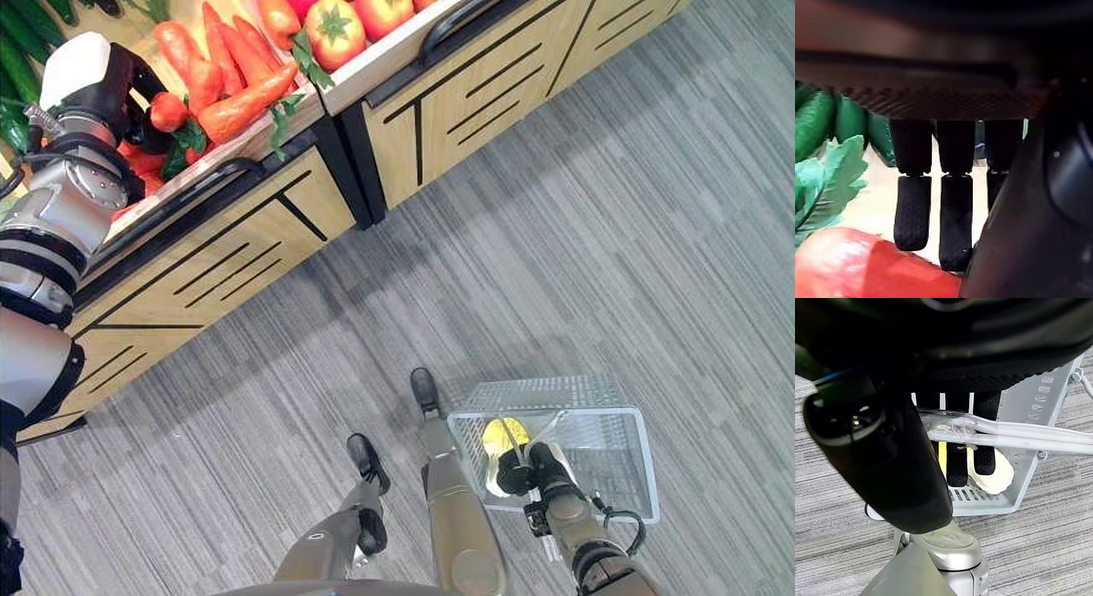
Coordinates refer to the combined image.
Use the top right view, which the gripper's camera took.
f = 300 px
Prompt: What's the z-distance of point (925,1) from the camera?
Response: 5 centimeters

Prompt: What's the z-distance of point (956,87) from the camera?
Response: 6 centimeters

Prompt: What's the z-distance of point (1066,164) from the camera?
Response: 5 centimeters

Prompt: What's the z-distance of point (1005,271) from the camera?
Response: 6 centimeters

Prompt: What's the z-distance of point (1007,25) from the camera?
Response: 5 centimeters

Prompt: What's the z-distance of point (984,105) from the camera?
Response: 8 centimeters

